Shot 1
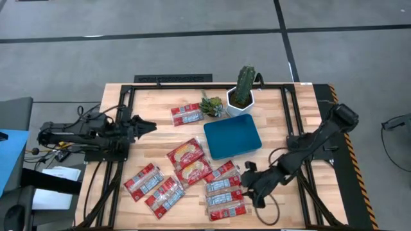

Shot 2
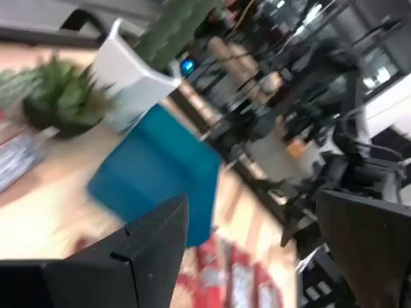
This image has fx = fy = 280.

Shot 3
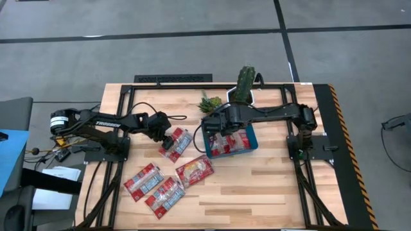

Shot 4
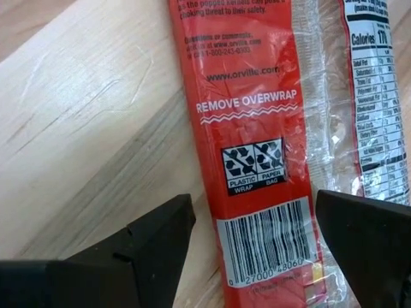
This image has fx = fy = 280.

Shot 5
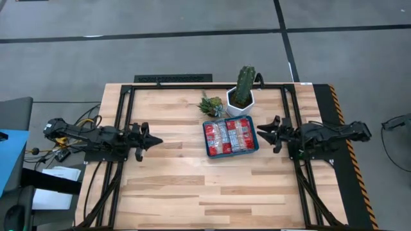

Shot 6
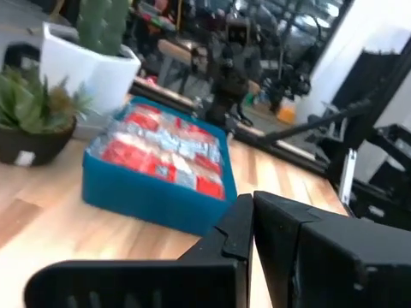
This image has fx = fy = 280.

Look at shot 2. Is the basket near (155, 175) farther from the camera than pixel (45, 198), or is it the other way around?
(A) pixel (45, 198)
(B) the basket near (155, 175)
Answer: B
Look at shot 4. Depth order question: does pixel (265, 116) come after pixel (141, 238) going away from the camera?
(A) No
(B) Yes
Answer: B
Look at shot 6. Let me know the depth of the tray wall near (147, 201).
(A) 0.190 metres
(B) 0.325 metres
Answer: B
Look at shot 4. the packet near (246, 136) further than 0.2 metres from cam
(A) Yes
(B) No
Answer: B
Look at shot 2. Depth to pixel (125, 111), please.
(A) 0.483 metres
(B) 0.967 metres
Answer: A
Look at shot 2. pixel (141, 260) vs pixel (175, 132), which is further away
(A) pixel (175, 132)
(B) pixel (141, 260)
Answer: A
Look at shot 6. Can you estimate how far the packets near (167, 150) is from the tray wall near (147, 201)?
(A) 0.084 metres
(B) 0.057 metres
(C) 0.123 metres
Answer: A
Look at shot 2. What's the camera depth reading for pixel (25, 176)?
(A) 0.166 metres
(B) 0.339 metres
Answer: B
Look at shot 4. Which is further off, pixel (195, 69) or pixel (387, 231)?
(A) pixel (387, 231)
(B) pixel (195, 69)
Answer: B
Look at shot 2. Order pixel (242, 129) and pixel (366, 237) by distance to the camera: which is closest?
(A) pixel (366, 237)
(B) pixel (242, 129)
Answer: A
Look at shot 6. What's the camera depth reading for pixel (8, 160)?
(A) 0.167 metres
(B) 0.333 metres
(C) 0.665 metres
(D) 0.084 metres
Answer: B
